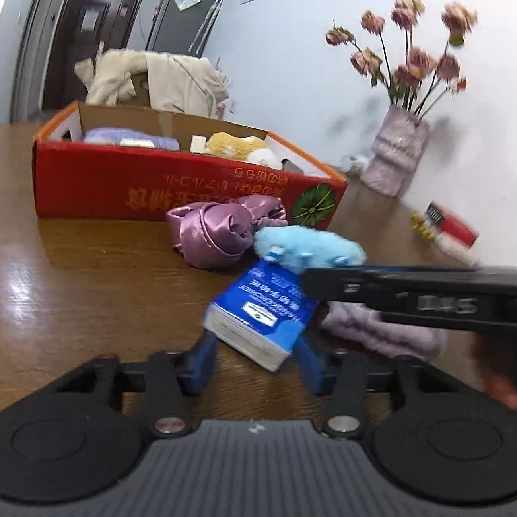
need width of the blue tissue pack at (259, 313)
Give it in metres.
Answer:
To grasp the blue tissue pack at (259, 313), the gripper must open about 0.051 metres.
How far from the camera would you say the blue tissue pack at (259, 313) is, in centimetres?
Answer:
The blue tissue pack at (259, 313) lies at roughly 17.1 centimetres from the camera.
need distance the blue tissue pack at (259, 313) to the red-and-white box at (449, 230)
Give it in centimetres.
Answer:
The distance from the blue tissue pack at (259, 313) to the red-and-white box at (449, 230) is 55.9 centimetres.
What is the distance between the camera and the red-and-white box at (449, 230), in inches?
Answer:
Along the camera's viewing axis, the red-and-white box at (449, 230) is 21.2 inches out.
